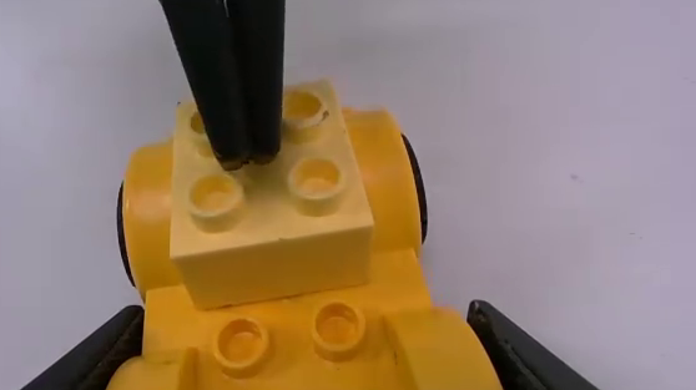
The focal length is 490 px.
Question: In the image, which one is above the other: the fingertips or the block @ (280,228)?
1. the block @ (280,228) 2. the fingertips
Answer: 1

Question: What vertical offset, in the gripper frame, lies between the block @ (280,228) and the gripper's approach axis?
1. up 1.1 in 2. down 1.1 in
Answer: 1

